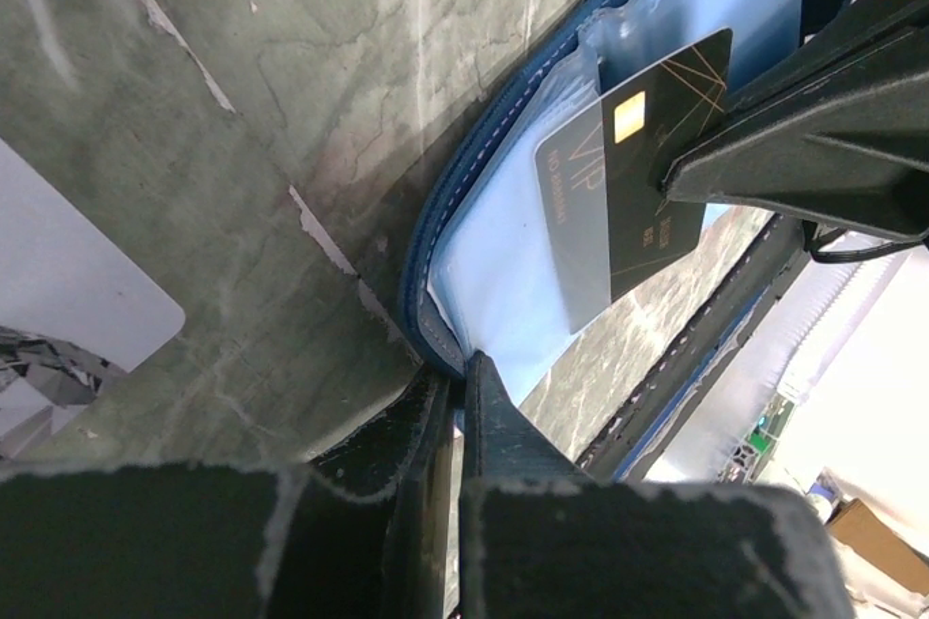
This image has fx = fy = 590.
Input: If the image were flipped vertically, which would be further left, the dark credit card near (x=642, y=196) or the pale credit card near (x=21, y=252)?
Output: the pale credit card
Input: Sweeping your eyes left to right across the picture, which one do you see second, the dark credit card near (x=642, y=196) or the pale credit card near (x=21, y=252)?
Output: the dark credit card
